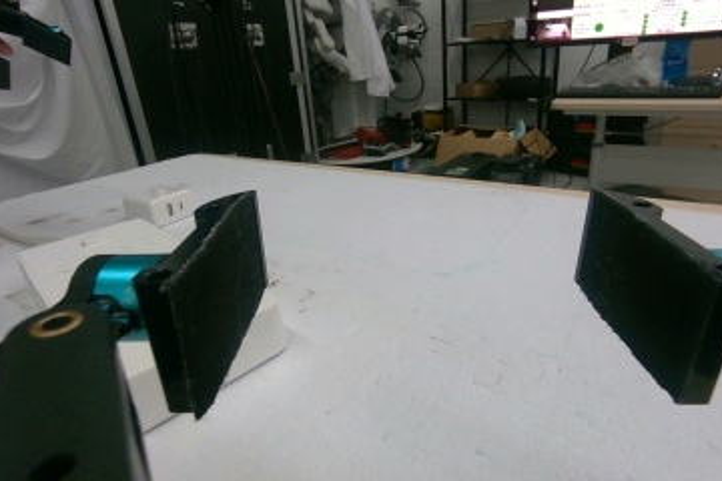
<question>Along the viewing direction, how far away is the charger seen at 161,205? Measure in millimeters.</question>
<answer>435</answer>
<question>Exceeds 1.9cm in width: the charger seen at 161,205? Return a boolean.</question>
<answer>True</answer>
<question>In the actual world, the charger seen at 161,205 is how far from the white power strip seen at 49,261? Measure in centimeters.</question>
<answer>15.1</answer>
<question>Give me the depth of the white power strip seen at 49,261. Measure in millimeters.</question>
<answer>293</answer>
